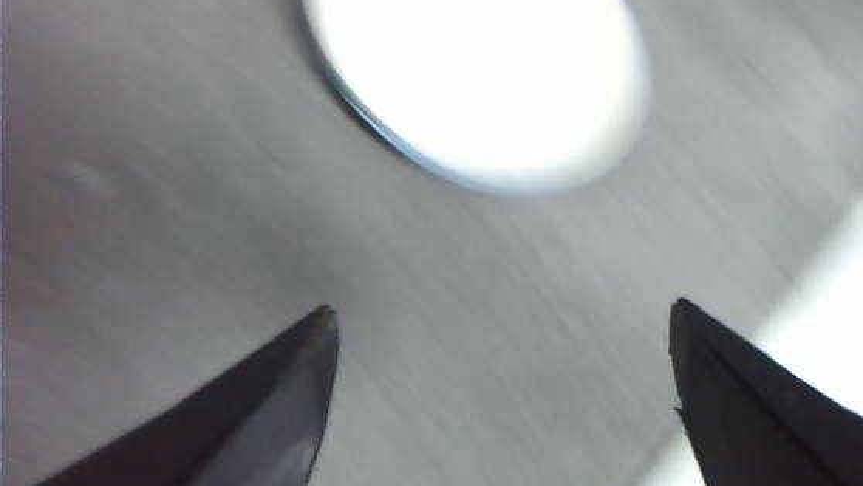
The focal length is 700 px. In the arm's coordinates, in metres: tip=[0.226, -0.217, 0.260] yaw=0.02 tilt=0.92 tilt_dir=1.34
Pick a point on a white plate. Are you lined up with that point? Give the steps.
White plate: at (472, 31)
Where the gripper would land if lowered vertically: (351, 470)
Gap right in the picture ≈ 0.047 m
Gap up in the picture ≈ 0.250 m
Picture right, in the arm's axes = (cos(yaw), sin(yaw)) = (cos(0.02), sin(0.02)) = (1.000, 0.020)
Picture up, in the arm's axes = (-sin(yaw), cos(yaw)) = (-0.020, 1.000)
Move = gap right × picture right + gap up × picture up = 0.047 × (1.000, 0.020) + 0.250 × (-0.020, 1.000) = (0.042, 0.251) m
New position = tip + move = (0.226, -0.217) + (0.042, 0.251) = (0.268, 0.034) m
Distance to move = √(0.042² + 0.251²) = 0.254 m
Lined up (within 0.02 m)? 0.254 ≥ 0.02, so no
